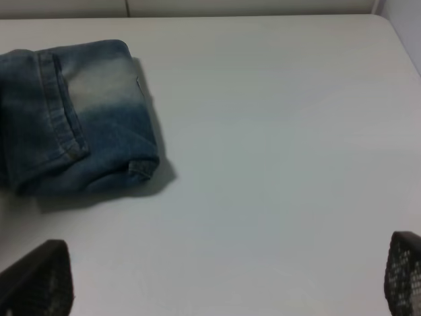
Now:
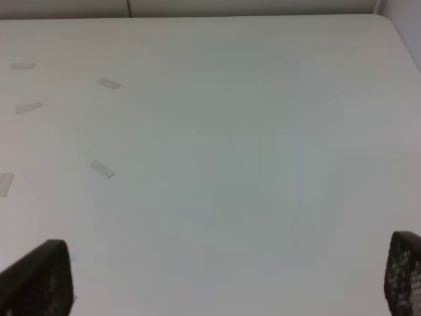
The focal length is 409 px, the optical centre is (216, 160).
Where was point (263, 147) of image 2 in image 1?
[262, 147]
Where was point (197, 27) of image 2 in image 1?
[195, 27]
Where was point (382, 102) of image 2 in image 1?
[380, 101]
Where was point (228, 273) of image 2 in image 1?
[227, 273]
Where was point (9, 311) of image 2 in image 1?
on the gripper
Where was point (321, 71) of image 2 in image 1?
[320, 71]
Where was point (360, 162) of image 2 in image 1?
[359, 161]
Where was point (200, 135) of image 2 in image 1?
[199, 135]
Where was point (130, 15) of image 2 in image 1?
[128, 14]
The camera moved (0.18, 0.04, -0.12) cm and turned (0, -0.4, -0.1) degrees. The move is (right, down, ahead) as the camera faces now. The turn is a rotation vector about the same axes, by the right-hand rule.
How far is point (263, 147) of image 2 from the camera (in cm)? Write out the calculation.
Same point in image 1: (262, 147)
Lens distortion: small
Corrected for the turn = (262, 147) rotated by (0, 0.4, 0.1) degrees = (265, 147)
Disparity in x = 265 - 263 = 2 px, too small to triangulate
Depth by eye: about 49.4 cm
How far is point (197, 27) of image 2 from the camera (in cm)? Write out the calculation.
Same point in image 1: (195, 27)
Lens distortion: small
Corrected for the turn = (195, 27) rotated by (0, 0.4, 0.1) degrees = (198, 27)
Disparity in x = 198 - 197 = 1 px, too small to triangulate
Depth by eye: about 65.6 cm
